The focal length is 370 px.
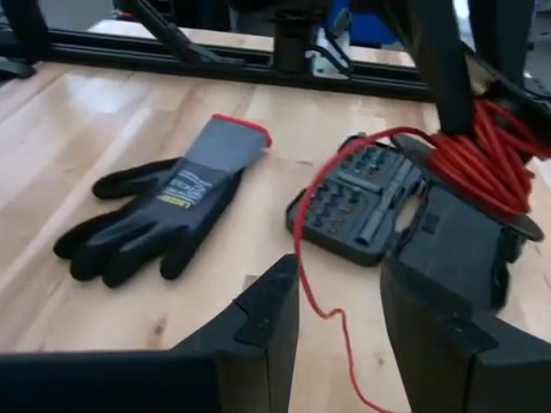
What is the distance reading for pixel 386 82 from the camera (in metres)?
0.516

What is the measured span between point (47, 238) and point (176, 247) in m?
0.111

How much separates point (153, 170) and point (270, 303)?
321 millimetres

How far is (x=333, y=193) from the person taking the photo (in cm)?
34.1

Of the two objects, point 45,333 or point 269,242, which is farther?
point 269,242

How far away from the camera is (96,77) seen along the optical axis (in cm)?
52.6

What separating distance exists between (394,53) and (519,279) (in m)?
0.457

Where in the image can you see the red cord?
[489,149]

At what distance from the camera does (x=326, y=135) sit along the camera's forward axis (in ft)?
1.449

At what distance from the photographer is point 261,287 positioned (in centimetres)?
8.2

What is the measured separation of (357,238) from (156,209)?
171mm

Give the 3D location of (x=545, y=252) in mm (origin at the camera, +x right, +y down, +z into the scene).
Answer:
(246, 42, 317)

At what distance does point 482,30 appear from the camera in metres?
0.128

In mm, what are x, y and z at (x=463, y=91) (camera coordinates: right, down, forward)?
(63, -39, 119)

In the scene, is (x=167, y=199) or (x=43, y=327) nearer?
(x=43, y=327)

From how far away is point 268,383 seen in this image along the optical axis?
0.198 ft

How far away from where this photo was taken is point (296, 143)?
42.8cm

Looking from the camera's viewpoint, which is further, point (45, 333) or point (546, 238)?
point (546, 238)
